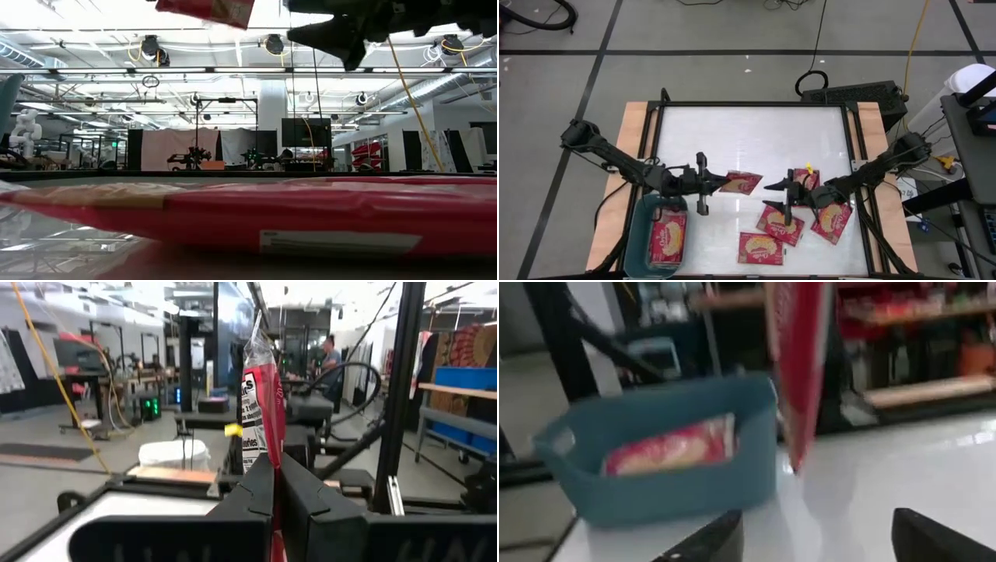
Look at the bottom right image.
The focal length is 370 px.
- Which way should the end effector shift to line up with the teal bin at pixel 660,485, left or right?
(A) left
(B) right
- A
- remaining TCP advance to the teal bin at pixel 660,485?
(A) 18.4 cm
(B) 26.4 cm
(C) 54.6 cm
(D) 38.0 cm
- B
